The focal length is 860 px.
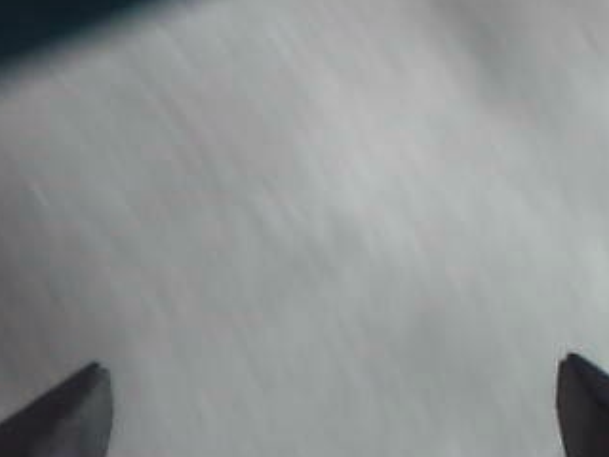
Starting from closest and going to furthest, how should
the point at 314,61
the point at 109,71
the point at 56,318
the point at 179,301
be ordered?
the point at 56,318 < the point at 179,301 < the point at 109,71 < the point at 314,61

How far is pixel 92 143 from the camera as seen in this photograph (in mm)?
338

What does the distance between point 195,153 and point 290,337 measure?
85mm

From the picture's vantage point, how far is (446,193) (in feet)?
1.32

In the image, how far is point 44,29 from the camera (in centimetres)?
34.2

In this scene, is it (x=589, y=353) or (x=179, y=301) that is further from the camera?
(x=589, y=353)

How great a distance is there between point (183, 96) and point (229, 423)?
0.14 meters

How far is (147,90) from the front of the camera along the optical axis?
357 millimetres

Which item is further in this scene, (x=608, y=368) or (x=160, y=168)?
(x=608, y=368)

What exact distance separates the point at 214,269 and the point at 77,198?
0.190 ft

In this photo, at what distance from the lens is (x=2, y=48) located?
0.33 m

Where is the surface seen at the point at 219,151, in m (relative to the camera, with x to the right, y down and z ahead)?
(-0.035, -0.032, 0.360)

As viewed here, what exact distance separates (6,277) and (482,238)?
0.687ft

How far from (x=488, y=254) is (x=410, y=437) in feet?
0.32

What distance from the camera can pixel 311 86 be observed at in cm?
39.3

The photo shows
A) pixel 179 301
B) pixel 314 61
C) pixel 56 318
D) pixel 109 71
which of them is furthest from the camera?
pixel 314 61

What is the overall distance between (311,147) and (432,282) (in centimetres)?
8.0

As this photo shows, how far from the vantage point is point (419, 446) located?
347mm

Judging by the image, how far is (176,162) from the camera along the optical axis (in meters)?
0.35

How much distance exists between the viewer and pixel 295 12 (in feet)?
1.33

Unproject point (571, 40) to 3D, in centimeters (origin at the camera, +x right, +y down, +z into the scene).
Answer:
(15.4, -10.8, 48.6)

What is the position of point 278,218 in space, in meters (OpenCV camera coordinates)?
(-0.011, -0.004, 0.360)
